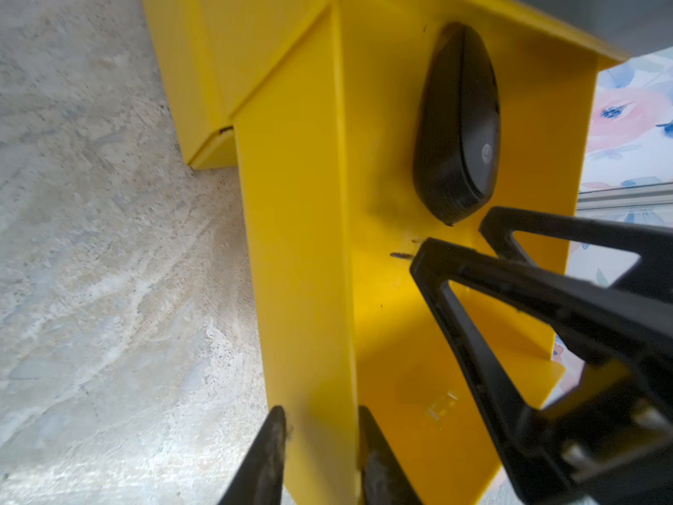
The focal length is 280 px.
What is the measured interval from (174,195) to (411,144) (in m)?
0.137

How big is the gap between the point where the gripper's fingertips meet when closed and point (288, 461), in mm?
35

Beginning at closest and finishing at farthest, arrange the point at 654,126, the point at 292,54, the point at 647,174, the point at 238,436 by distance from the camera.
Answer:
the point at 292,54, the point at 238,436, the point at 654,126, the point at 647,174

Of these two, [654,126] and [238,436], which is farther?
[654,126]

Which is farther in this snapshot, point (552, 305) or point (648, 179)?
point (648, 179)

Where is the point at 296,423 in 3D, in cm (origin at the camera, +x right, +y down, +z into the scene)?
(-1.5, 5.8, 10.0)

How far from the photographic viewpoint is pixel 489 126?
0.160 metres

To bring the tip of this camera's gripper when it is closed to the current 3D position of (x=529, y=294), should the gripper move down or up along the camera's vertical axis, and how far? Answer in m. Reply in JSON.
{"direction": "up", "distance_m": 0.040}

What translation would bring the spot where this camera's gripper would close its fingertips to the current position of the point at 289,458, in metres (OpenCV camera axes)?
(-0.014, 0.025, 0.016)

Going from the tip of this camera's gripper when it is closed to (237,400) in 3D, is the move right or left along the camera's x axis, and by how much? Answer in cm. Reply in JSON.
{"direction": "left", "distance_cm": 6.1}

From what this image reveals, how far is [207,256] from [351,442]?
0.427ft

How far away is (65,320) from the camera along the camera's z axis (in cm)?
12.8

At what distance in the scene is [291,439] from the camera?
10.6 cm

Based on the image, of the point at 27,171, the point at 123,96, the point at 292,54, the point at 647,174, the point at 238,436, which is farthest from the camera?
the point at 647,174

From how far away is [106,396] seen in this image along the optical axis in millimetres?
139

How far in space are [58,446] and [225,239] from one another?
0.124 m

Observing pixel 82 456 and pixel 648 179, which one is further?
pixel 648 179

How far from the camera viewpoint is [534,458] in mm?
86

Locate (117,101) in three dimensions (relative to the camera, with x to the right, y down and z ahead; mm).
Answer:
(-111, -71, 137)

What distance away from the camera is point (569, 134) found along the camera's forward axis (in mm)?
177

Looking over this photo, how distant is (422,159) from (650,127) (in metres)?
0.536

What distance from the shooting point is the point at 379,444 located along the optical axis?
0.244 feet

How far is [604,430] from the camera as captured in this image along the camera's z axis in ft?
0.247

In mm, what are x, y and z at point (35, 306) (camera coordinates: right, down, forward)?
(-138, 23, 121)

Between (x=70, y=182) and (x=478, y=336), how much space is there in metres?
0.187

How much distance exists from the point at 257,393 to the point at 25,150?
17.4 centimetres

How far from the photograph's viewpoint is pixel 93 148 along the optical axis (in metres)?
0.132
